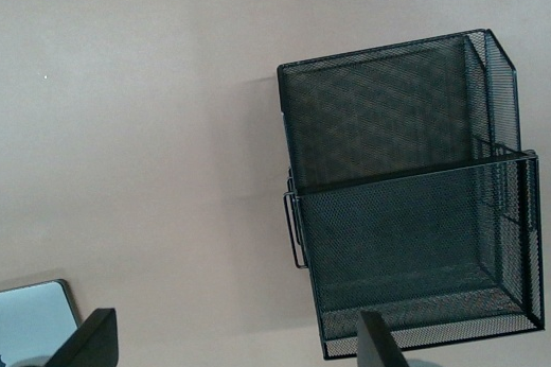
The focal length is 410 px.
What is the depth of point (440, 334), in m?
0.469
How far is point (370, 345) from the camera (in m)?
0.128
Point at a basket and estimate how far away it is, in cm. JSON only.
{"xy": [412, 194], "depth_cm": 57.4}
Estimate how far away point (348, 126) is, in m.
0.558
